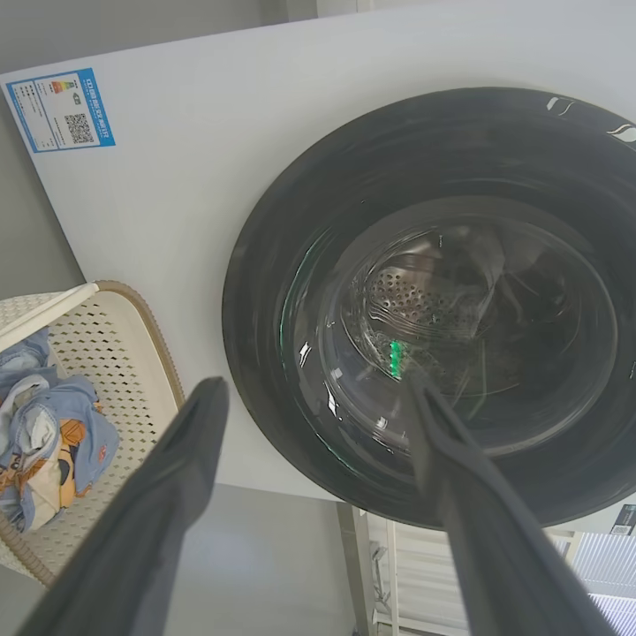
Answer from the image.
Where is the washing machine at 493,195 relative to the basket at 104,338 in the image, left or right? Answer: right
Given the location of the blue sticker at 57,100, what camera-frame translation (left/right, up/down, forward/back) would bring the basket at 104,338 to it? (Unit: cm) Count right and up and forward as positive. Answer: (-0.5, +22.4, -8.2)
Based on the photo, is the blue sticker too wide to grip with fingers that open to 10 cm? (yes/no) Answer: No.
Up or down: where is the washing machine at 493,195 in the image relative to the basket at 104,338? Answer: up
